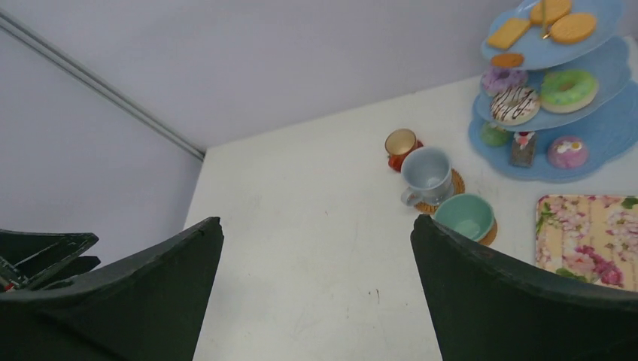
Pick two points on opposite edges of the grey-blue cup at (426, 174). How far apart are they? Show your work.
Actual size ≈ 10.3 cm
Opposite edges: (425, 147), (428, 204)
Size in pixels = √((428 − 425)² + (204 − 147)²) = 57 px
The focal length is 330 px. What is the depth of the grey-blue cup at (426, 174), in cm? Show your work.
Distance from the camera = focal length × actual size / size in pixels = 330 × 10.3 / 57 = 59.6 cm
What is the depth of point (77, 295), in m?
0.060
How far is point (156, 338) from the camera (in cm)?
8.9
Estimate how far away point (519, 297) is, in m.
0.071
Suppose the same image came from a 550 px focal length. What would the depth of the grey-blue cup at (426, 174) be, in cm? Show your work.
Distance from the camera = focal length × actual size / size in pixels = 550 × 10.3 / 57 = 99.4 cm
